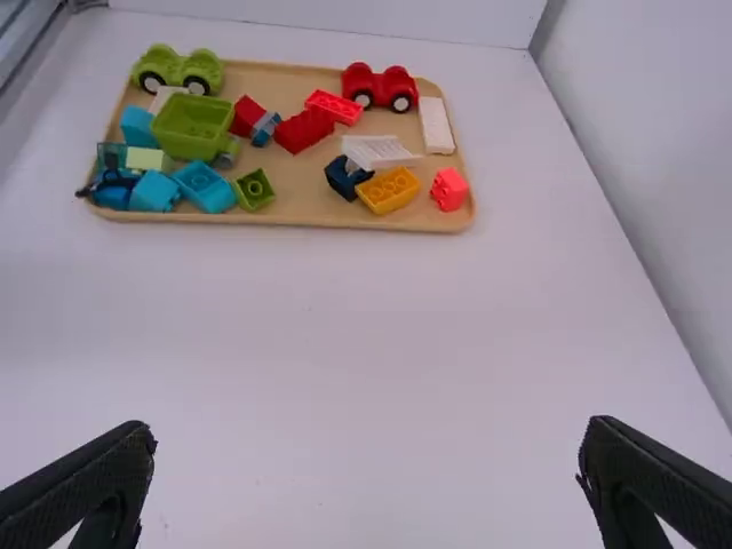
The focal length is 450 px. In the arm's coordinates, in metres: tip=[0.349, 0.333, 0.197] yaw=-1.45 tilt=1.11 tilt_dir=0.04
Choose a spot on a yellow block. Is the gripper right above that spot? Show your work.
Yellow block: pixel (390, 191)
Going straight down, the gripper lands: below the picture
Gap right in the picture ≈ 0.052 m
Gap up in the picture ≈ 0.311 m
Picture right, in the arm's axes = (cos(yaw), sin(yaw)) = (cos(-1.45), sin(-1.45)) = (0.121, -0.993)
Picture up, in the arm's axes = (-sin(yaw), cos(yaw)) = (0.993, 0.121)
Move = gap right × picture right + gap up × picture up = 0.052 × (0.121, -0.993) + 0.311 × (0.993, 0.121) = (0.315, -0.014) m
New position = tip + move = (0.349, 0.333) + (0.315, -0.014) = (0.664, 0.319) m
Distance to move = √(0.315² + (-0.014)²) = 0.315 m
Lined up (within 0.02 m)? 0.315 ≥ 0.02, so no
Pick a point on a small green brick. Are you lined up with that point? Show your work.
Small green brick: pixel (141, 159)
Going straight down, the gripper lands: below the picture
Gap right in the picture ≈ -0.183 m
Gap up in the picture ≈ 0.305 m
Picture right, in the arm's axes = (cos(yaw), sin(yaw)) = (cos(-1.45), sin(-1.45)) = (0.121, -0.993)
Picture up, in the arm's axes = (-sin(yaw), cos(yaw)) = (0.993, 0.121)
Move = gap right × picture right + gap up × picture up = -0.183 × (0.121, -0.993) + 0.305 × (0.993, 0.121) = (0.281, 0.219) m
New position = tip + move = (0.349, 0.333) + (0.281, 0.219) = (0.630, 0.552) m
Distance to move = √(0.281² + 0.219²) = 0.356 m
Lined up (within 0.02 m)? 0.356 ≥ 0.02, so no
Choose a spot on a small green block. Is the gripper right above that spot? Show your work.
Small green block: pixel (255, 193)
Going straight down, the gripper lands: below the picture
Gap right in the picture ≈ -0.077 m
Gap up in the picture ≈ 0.291 m
Picture right, in the arm's axes = (cos(yaw), sin(yaw)) = (cos(-1.45), sin(-1.45)) = (0.121, -0.993)
Picture up, in the arm's axes = (-sin(yaw), cos(yaw)) = (0.993, 0.121)
Move = gap right × picture right + gap up × picture up = -0.077 × (0.121, -0.993) + 0.291 × (0.993, 0.121) = (0.280, 0.112) m
New position = tip + move = (0.349, 0.333) + (0.280, 0.112) = (0.629, 0.445) m
Distance to move = √(0.280² + 0.112²) = 0.302 m
Lined up (within 0.02 m)? 0.302 ≥ 0.02, so no
